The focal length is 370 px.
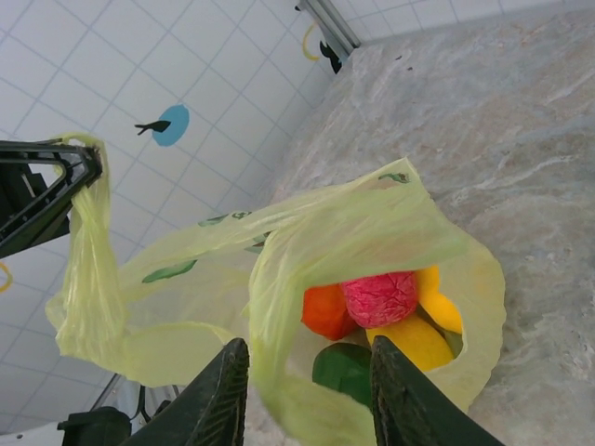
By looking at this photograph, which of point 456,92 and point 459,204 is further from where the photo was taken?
point 456,92

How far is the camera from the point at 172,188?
700 mm

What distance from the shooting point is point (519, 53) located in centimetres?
44.4

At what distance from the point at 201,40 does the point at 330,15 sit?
0.901ft

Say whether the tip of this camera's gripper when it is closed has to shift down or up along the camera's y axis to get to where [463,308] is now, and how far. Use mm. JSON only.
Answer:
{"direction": "down", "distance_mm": 29}

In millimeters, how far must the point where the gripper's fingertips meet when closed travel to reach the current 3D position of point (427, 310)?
234

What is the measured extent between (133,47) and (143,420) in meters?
0.612

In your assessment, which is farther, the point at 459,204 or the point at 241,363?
the point at 459,204

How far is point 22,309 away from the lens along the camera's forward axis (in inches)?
24.58

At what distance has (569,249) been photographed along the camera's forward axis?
0.300 m

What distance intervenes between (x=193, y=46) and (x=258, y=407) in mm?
599

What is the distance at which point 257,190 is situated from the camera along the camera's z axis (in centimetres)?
73.2

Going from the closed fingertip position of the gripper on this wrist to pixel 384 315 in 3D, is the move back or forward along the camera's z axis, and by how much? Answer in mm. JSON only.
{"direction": "forward", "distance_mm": 203}

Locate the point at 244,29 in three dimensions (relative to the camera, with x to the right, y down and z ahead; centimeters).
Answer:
(-10.7, -37.0, 68.7)

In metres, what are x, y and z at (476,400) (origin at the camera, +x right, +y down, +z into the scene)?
(0.142, 0.143, 0.291)

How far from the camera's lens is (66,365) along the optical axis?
2.255 ft

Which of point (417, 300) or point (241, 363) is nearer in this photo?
point (241, 363)

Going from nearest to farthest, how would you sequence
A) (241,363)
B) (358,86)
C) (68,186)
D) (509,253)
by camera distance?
(241,363) < (68,186) < (509,253) < (358,86)

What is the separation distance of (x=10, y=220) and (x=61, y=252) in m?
0.514

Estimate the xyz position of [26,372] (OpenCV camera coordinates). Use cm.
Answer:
(-50.0, 27.1, 65.5)

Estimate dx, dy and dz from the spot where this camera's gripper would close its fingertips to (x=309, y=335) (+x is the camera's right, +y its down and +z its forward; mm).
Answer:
(7, 95, 325)

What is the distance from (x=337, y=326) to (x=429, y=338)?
0.093 m

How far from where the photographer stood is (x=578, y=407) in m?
0.248

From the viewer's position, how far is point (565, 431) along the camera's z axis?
0.246 meters

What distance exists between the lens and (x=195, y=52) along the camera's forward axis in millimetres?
655

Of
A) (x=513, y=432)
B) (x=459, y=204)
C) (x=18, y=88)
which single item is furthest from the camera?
(x=18, y=88)

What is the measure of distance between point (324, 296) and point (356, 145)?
300 millimetres
